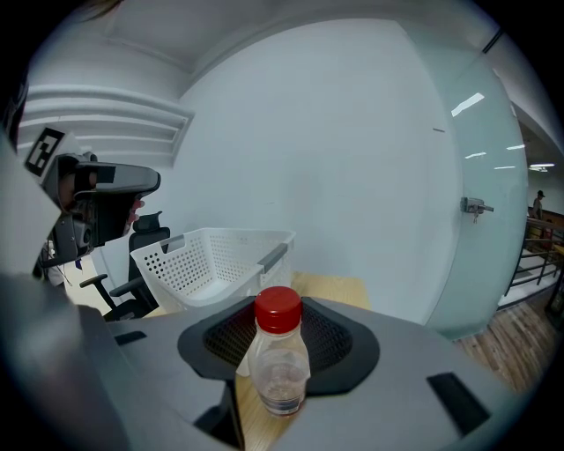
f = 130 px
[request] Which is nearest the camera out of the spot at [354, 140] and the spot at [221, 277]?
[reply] The spot at [221, 277].
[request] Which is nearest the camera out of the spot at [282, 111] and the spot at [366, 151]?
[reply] The spot at [366, 151].
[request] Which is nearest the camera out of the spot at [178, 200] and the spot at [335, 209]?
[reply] The spot at [335, 209].
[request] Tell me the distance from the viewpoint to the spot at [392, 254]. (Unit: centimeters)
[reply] 62.5 cm.
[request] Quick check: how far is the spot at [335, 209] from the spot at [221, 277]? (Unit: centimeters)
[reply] 64.7 cm.
